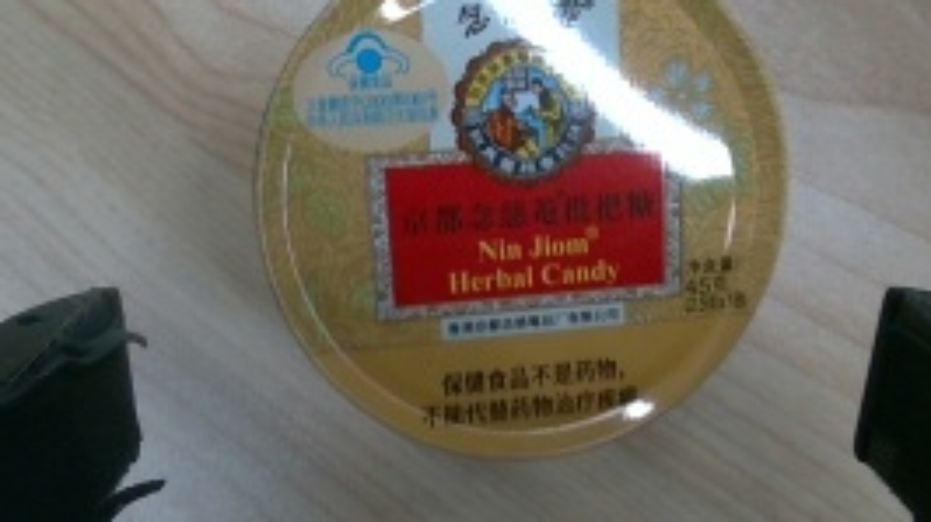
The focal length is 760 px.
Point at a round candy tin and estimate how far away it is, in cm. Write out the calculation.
Location: (523, 145)
Opposite edges: (260, 187), (782, 187)
Apparent size = 782 − 260 = 522 px
True size ≈ 6.7 cm
Depth = focal length × true size / apparent size = 760 × 6.7 / 522 = 9.8 cm
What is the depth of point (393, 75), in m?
0.092
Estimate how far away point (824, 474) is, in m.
0.135
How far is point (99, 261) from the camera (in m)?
0.115
